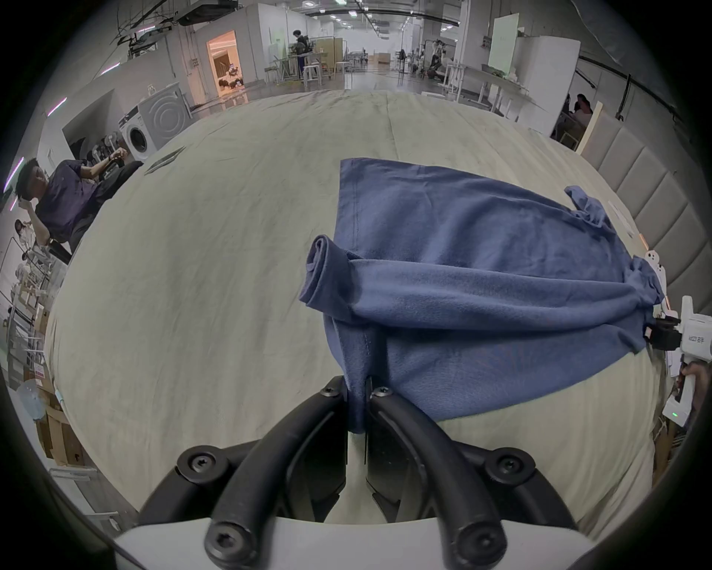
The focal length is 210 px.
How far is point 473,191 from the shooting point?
0.704ft

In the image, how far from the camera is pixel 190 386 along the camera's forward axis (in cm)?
11.9

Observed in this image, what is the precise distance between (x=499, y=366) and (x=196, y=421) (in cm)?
22.9

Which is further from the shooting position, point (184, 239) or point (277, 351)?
point (184, 239)

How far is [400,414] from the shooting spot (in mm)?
71

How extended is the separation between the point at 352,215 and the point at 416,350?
134 millimetres

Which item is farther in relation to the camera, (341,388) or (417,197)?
(417,197)

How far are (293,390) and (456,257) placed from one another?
16.0 cm

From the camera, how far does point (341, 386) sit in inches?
3.74

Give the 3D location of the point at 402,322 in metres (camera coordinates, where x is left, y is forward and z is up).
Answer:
(-0.029, 0.127, -0.023)

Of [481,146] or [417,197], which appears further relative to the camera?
[481,146]

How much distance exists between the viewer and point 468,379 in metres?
0.122

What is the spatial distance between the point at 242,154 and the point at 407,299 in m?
0.368

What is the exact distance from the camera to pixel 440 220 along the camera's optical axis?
186mm

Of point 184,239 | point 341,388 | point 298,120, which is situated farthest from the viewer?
point 298,120

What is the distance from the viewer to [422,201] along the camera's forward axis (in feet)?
0.658

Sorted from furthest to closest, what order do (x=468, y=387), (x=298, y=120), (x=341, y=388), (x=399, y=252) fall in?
(x=298, y=120), (x=399, y=252), (x=468, y=387), (x=341, y=388)

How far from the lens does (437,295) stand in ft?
0.418

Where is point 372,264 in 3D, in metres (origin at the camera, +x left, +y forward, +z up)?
(-0.012, 0.149, 0.015)

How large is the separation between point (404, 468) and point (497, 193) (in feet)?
0.968

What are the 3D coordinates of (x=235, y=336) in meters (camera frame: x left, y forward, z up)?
(0.092, 0.141, -0.038)

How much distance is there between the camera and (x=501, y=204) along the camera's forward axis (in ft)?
0.669

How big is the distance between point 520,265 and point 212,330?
27.6 cm
